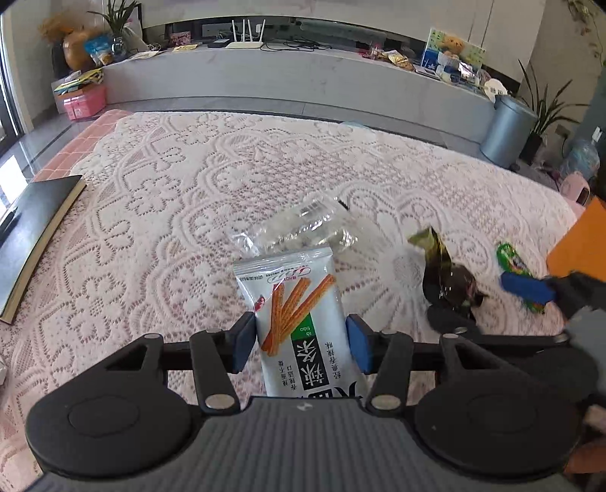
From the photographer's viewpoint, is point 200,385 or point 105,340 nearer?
point 200,385

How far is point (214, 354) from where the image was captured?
0.085 m

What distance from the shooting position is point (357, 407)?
60 millimetres

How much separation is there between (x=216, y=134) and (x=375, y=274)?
0.288 m

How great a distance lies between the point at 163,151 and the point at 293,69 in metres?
1.284

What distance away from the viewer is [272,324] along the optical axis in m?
0.139

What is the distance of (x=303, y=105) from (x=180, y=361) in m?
1.573

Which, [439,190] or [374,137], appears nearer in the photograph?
[439,190]

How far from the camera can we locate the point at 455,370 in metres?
0.068

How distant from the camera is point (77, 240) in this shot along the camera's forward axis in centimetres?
22.2

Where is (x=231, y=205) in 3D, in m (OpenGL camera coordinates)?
(-0.070, 0.048, -0.270)

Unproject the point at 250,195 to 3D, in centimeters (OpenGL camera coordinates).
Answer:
(-5.3, 5.9, -28.0)

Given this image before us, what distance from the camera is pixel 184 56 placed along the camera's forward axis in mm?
1222

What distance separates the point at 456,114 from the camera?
1311 mm

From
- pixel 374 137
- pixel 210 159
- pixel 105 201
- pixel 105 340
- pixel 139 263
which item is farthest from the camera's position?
pixel 374 137

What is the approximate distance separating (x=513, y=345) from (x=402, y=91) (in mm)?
1572

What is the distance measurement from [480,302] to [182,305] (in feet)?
0.796

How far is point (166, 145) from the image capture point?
0.335m

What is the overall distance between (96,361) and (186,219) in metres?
0.154

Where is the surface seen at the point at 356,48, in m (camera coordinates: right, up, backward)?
(0.326, 1.258, -1.370)

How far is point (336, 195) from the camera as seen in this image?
0.293m

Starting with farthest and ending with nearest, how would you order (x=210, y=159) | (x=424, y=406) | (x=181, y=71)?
(x=181, y=71)
(x=210, y=159)
(x=424, y=406)

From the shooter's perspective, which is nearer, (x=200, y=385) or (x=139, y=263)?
(x=200, y=385)
